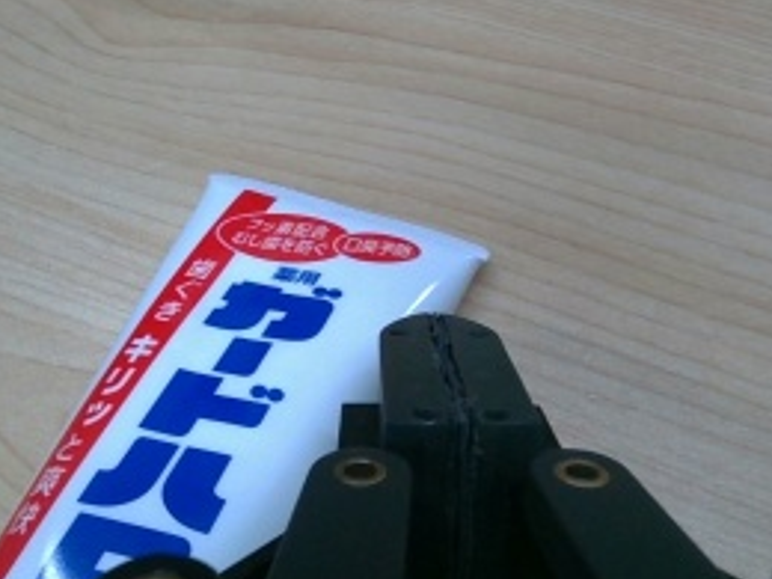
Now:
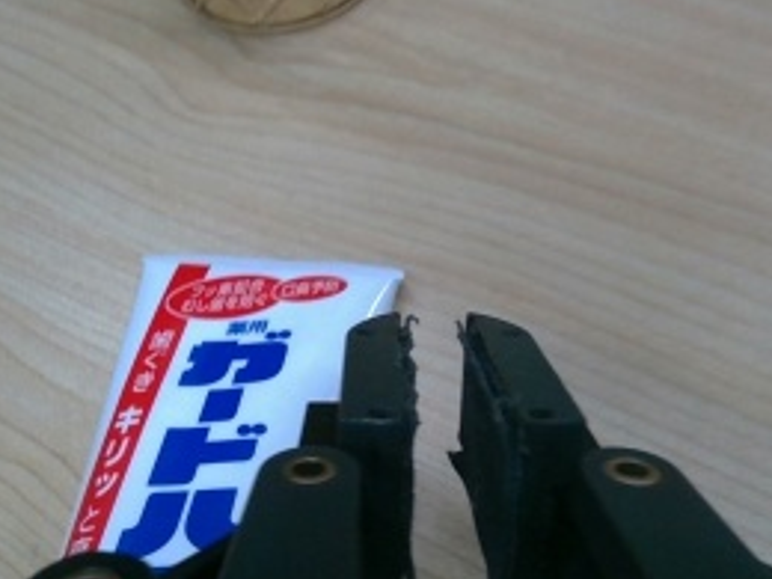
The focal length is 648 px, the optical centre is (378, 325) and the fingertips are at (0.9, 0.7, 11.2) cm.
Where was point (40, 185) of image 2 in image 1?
out of view
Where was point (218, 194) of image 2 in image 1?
[139, 128]
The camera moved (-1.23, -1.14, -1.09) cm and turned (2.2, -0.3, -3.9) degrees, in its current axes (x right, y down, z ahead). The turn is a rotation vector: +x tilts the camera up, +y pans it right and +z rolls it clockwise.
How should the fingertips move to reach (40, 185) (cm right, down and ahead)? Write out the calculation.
In image 1: out of view, so can't triangulate
Depth ≈ 17.9 cm
Right of the camera = (x - centre x) · depth / focal length = (40 - 378) · 17.9 / 648 = -9.3 cm
Down from the camera = (y - centre y) · depth / focal length = (185 - 325) · 17.9 / 648 = -3.9 cm
From the fingertips = (right, down, depth) - fingertips = (-9.3, -3.9, 17.9) - (0.9, 0.7, 11.2) = (-10.2, -4.6, 6.7) cm
Between the fingers? no
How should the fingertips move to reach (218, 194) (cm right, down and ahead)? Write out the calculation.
In image 1: (139, 128)
Lens distortion: small
Without the rotation = (139, 128) rotated by (-2.2, 0.3, 3.9) degrees = (158, 140)
Shift in x = 158 - 218 = -60 px
Pixels from centre = 158 - 378 = -220 px
Depth = (focal length · move right - pixels from centre · move ahead) / shift = (648 · (-1.23) - (-220) · (-1.09)) / (-60) = (-797.04 - 239.8) / (-60) = -1036.84 / (-60) = 17.3 cm
Right of the camera = (x - centre x) · depth / focal length = (218 - 378) · 17.3 / 648 = -4.3 cm
Down from the camera = (y - centre y) · depth / focal length = (194 - 325) · 17.3 / 648 = -3.5 cm
From the fingertips = (right, down, depth) - fingertips = (-4.3, -3.5, 17.3) - (0.9, 0.7, 11.2) = (-5.2, -4.2, 6.1) cm
Between the fingers? no
